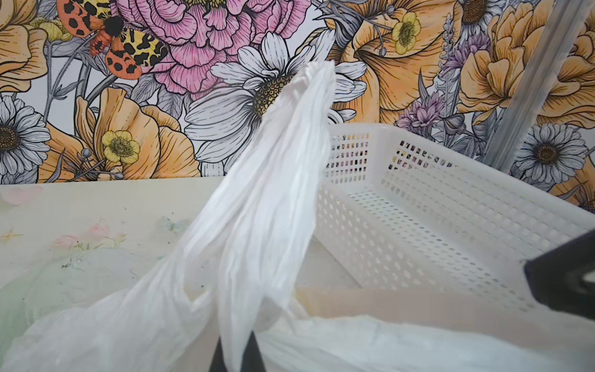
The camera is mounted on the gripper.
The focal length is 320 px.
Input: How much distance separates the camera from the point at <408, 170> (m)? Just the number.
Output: 0.564
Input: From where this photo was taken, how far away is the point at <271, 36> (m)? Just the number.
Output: 0.508
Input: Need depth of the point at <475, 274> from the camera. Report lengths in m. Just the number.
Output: 0.453
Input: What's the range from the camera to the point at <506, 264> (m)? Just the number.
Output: 0.460
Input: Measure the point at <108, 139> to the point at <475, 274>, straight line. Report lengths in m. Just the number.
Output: 0.555
